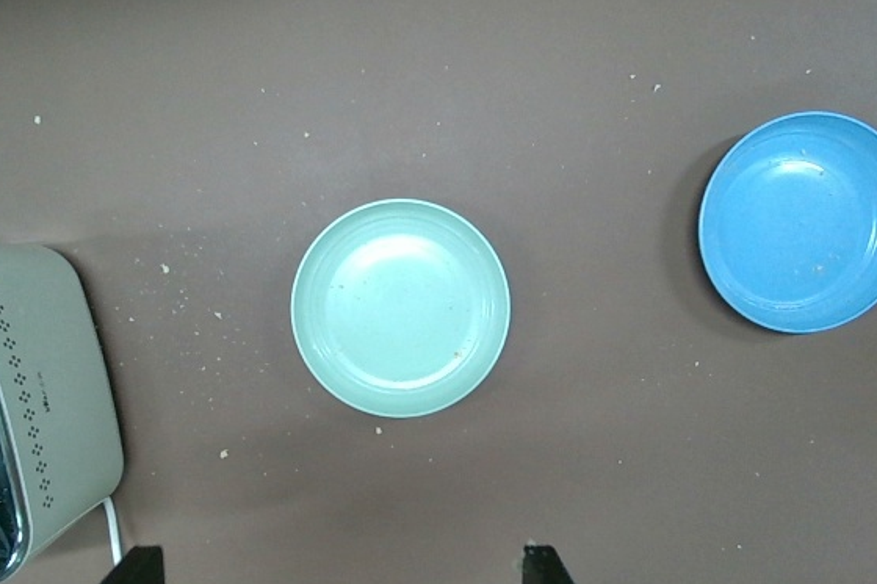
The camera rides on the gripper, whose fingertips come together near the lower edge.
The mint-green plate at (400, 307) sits 41 cm from the gripper's fingertips.
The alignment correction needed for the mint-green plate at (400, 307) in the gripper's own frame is 2 cm right and 5 cm up.
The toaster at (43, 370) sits 39 cm from the gripper's fingertips.
